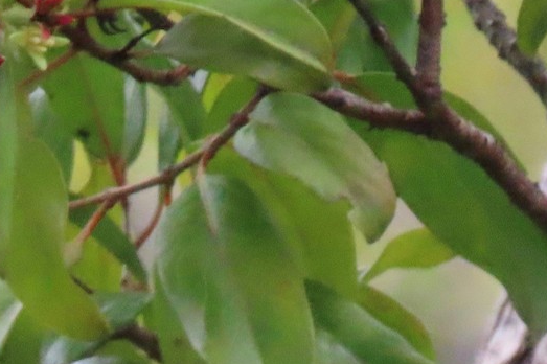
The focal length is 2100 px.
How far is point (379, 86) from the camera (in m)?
0.43
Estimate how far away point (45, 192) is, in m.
0.39
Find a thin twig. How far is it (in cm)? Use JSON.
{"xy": [181, 164], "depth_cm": 41.3}
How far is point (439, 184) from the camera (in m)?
0.43
